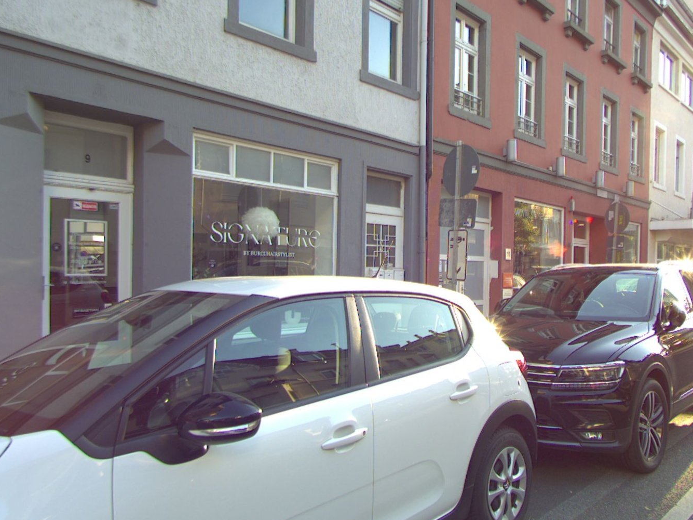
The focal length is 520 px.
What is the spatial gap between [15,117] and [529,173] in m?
9.88

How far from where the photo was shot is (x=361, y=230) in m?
8.16

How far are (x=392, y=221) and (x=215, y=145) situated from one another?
131 inches

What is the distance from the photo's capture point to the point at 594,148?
13985 mm

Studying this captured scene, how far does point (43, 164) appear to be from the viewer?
17.6ft

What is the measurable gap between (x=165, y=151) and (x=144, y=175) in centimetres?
37

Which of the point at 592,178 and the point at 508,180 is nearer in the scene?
the point at 508,180

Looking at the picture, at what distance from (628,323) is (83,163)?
5850 millimetres

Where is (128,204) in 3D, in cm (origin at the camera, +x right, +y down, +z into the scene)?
(-263, -65, 631)

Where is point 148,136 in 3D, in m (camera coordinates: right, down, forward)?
(-2.29, -1.38, 6.06)

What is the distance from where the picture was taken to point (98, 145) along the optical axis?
6.11m

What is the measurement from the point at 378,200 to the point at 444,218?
338cm

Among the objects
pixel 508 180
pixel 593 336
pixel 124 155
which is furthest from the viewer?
pixel 508 180

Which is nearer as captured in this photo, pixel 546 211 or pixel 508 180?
pixel 508 180

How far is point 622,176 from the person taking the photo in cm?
1536

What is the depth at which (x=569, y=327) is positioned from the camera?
4.21m

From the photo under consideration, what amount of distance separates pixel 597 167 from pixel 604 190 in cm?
71

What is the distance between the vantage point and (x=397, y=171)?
8732mm

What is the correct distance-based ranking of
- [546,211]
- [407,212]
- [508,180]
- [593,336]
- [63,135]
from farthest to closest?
[546,211]
[508,180]
[407,212]
[63,135]
[593,336]

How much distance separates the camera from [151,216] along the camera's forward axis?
19.9 feet

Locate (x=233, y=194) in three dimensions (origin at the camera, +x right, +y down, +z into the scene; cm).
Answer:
(-237, -134, 1093)

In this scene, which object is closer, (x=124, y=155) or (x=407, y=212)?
(x=124, y=155)

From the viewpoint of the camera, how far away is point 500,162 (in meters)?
10.7
